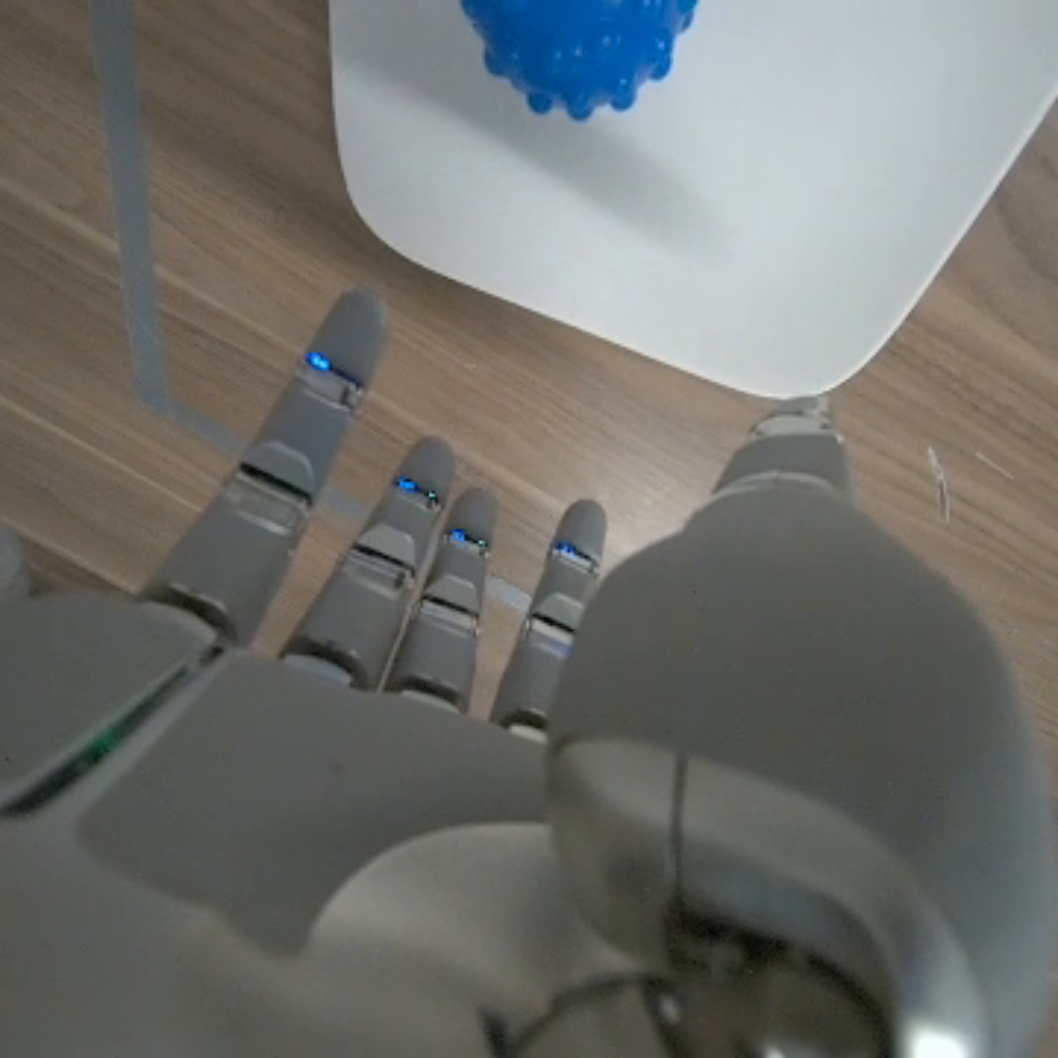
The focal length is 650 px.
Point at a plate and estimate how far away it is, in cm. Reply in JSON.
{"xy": [794, 207], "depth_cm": 20.8}
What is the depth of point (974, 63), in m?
0.175
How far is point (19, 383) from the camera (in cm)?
41.9
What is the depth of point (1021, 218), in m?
0.205
